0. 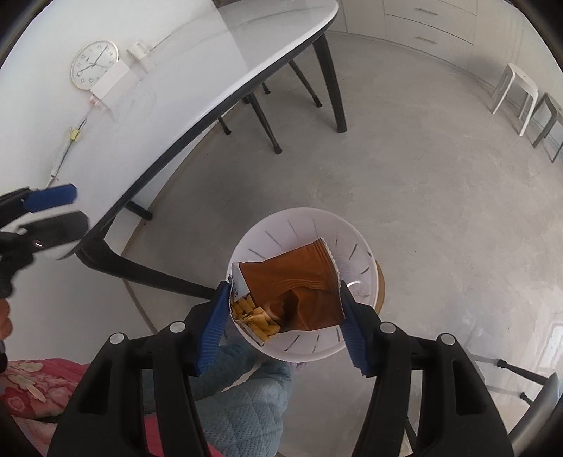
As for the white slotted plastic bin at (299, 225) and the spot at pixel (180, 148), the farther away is the white slotted plastic bin at (299, 225).
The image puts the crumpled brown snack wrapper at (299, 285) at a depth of 10.1 cm.
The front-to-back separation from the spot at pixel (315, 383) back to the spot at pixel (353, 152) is 26.4 cm.
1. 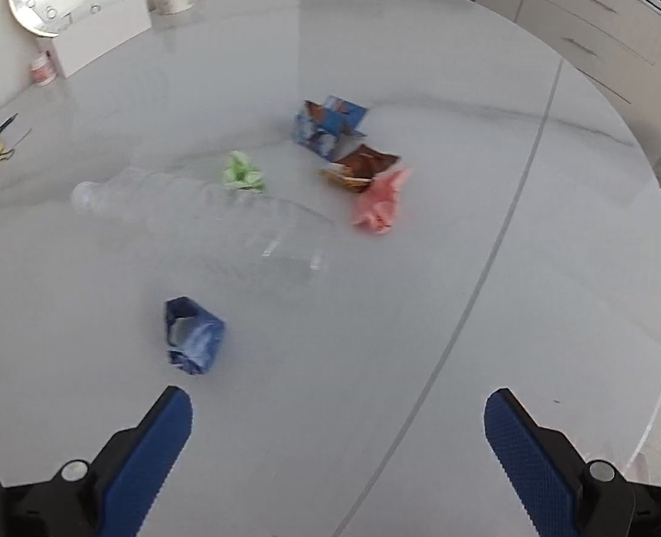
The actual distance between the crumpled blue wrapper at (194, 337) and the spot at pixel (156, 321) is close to 6.1 cm.
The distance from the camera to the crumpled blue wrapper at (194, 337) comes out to 21.4 cm.
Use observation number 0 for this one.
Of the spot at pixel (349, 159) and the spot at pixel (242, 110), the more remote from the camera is the spot at pixel (242, 110).
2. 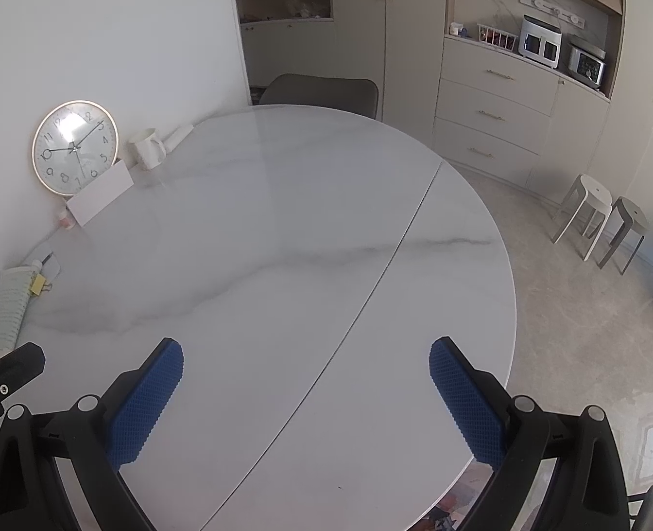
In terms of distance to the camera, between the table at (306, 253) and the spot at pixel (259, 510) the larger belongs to the table at (306, 253).
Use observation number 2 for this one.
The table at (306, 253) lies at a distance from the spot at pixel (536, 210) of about 196.7 cm.
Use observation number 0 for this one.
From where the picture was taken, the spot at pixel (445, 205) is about 74.9 cm away.
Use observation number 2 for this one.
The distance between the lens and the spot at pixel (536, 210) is 170.5 cm.
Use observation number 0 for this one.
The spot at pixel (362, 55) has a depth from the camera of 120.7 cm.
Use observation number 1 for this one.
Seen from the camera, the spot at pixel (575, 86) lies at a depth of 51.2 cm.
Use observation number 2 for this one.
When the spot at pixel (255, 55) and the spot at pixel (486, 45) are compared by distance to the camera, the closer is the spot at pixel (486, 45).
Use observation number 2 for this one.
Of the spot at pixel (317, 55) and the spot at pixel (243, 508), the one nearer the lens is the spot at pixel (243, 508).
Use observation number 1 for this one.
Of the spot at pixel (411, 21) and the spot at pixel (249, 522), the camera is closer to the spot at pixel (249, 522).
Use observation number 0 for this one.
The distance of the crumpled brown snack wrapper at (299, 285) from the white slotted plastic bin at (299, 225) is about 29.5 cm.
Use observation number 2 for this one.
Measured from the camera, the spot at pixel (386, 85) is 183.7 cm away.
